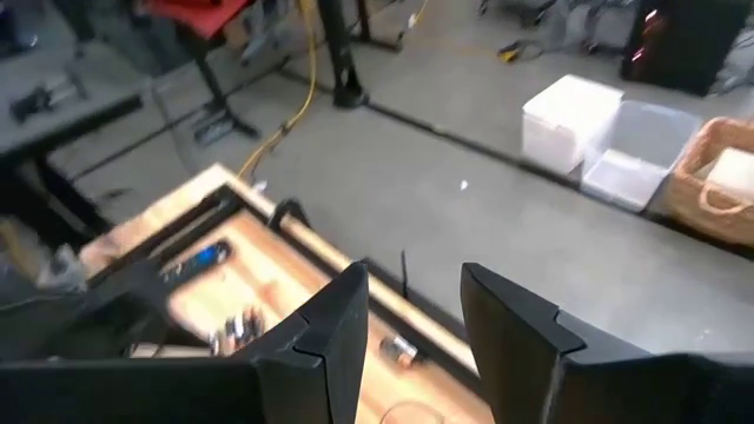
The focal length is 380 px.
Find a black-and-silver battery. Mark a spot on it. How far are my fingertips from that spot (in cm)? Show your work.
Where the fingertips would meet: at (421, 277), depth ≈ 10.9 cm
Black-and-silver battery: at (396, 348), depth ≈ 51.0 cm
Ahead = object depth − fingertip depth = 51.0 − 10.9 = 40.1 cm
Right of the fingertips ≈ 0.6 cm
Down from the fingertips ≈ 16.3 cm
Total distance = √(ahead² + right² + down²) = √(40.1² + 0.6² + 16.3²) = 43.3 cm
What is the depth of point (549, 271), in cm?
153.8
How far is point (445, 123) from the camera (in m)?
2.33
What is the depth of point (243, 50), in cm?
338.5
